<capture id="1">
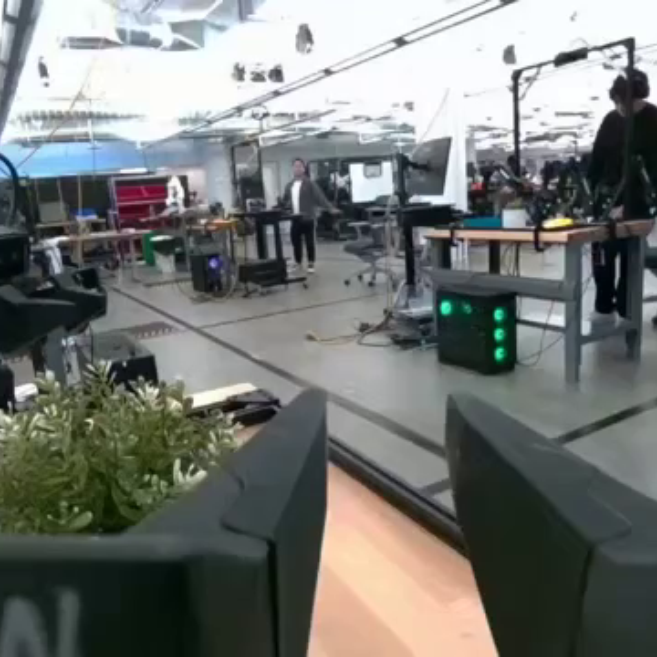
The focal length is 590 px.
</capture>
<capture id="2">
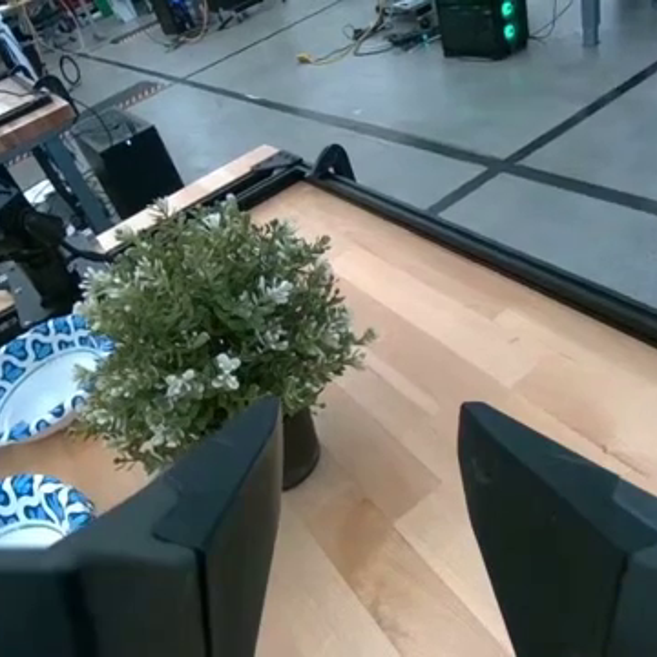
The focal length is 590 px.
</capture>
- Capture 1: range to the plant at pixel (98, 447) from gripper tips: 0.213 m.
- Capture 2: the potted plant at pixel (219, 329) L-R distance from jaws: Left by 0.072 m.
